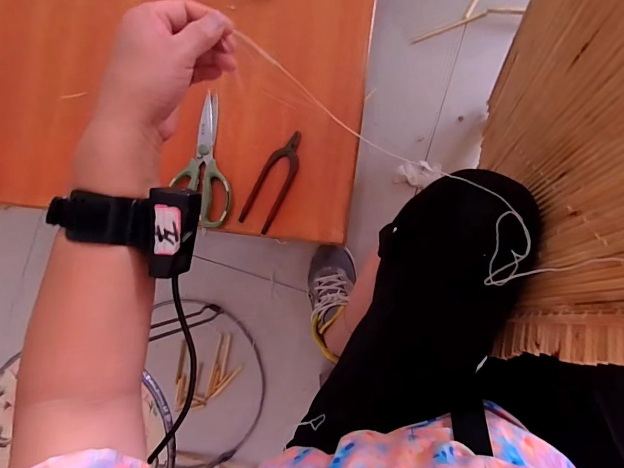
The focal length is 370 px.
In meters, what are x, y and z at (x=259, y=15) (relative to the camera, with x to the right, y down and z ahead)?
(-0.079, -0.332, 0.579)

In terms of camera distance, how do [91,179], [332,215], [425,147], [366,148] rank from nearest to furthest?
[91,179], [332,215], [425,147], [366,148]

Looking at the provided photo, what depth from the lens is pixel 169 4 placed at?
0.979 ft

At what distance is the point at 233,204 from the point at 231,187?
2.5 centimetres

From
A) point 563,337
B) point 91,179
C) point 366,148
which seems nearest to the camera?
point 91,179

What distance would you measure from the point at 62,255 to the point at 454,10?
847mm

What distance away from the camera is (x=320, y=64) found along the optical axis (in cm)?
55.6

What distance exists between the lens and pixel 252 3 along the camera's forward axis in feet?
1.91

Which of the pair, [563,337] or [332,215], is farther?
[332,215]

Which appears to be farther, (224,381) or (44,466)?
(224,381)

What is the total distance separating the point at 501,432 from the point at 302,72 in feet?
1.69

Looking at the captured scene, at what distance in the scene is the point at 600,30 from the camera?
1.001 ft

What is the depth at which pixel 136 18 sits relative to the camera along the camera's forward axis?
28.3 cm

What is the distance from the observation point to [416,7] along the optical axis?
0.80m

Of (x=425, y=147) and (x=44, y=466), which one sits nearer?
(x=44, y=466)

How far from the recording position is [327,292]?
0.68 m

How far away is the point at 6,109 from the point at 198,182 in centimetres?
40.4

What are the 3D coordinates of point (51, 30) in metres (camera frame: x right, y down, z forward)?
(-0.449, -0.350, 0.659)

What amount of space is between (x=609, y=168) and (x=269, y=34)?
48.5 centimetres

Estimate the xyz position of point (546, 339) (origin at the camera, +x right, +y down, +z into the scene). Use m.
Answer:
(0.210, 0.095, 0.325)

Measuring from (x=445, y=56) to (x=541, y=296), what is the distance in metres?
0.62

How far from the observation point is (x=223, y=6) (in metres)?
0.58

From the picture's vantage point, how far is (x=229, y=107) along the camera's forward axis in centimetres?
57.6
